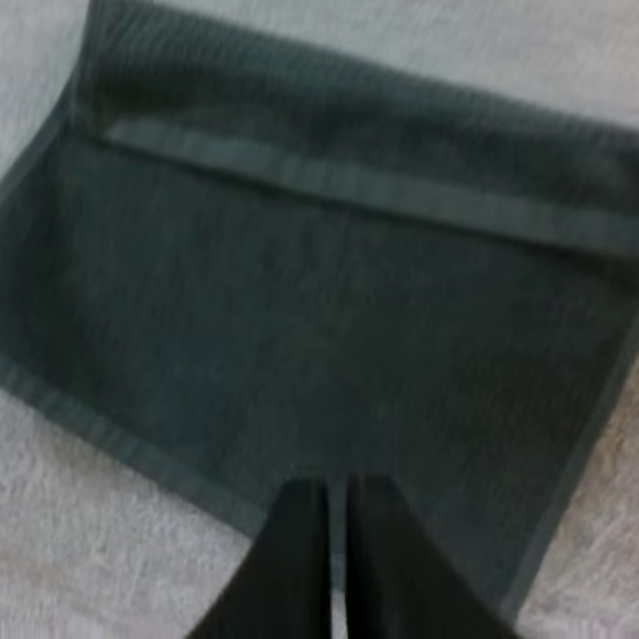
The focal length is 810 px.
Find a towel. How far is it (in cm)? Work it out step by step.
Position in the image: (321, 306)
Endpoints: (242, 531), (390, 72)
Size in pixels = √((390 − 242)² + (531 − 72)²) = 482 px
Real size ≈ 21.1 cm
Depth = focal length × real size / size in pixels = 810 × 21.1 / 482 = 35.5 cm
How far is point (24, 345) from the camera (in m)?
0.382
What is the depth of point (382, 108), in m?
0.357
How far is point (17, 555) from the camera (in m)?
0.372
